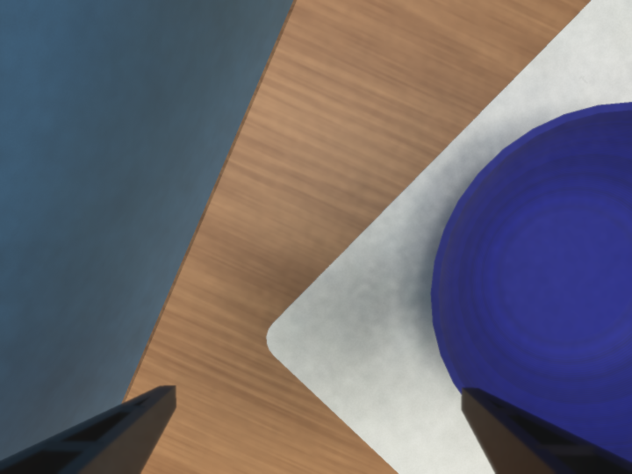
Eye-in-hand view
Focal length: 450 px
Q1. farther from camera: the surface at 29,214 or the bowl near 547,276?
A1. The surface at 29,214

Q2. Is the separation between the surface at 85,167 and the camera under 200 millimetres?
A2. Nope

Q3. Work out how far the surface at 364,189 is from the camera's viewpoint. I need it in mm.
A3. ~217 millimetres

Q4. Please determine how far apart the surface at 284,140 and the bowl near 547,276 are. I need it in mm.
A4. ~140 millimetres

Q5. Find the distance between the surface at 262,250 and the camera. I need it in mm.
A5. ~222 millimetres

Q6. Is the surface at 284,140 less than 500 millimetres out from the lens?
A6. Yep

Q7. what is distance of the surface at 63,270 to the camera
I need it in mm.
A7. ~345 millimetres

Q8. How far does the surface at 452,389 lie from the point of view of this shot (mm)?
A8. ~224 millimetres

